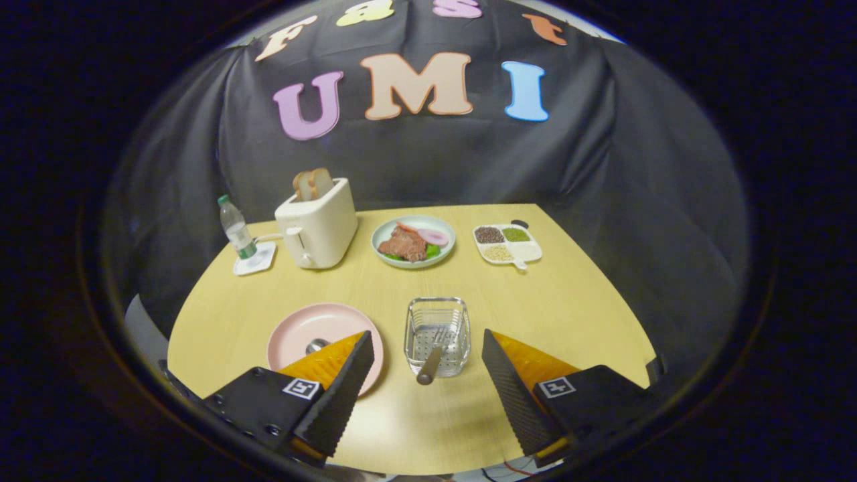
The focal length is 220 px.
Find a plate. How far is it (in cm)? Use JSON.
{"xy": [418, 221], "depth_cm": 59.8}
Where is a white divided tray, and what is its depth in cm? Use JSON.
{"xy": [525, 250], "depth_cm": 49.6}
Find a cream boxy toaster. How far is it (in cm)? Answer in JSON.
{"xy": [317, 221], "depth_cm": 38.7}
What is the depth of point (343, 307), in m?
0.34
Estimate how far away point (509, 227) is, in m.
0.58
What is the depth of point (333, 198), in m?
0.43
